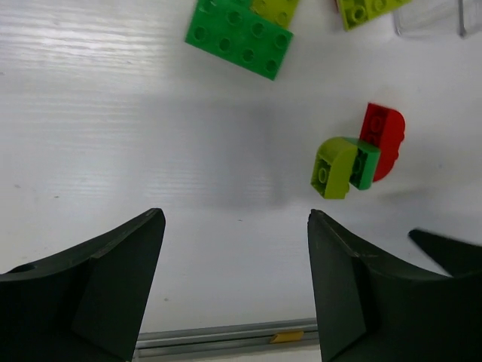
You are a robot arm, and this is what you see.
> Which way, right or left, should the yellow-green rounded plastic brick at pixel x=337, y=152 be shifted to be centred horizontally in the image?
left
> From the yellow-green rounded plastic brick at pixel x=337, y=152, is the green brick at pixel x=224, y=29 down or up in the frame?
up
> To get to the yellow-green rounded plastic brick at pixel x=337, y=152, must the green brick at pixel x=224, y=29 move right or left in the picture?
right
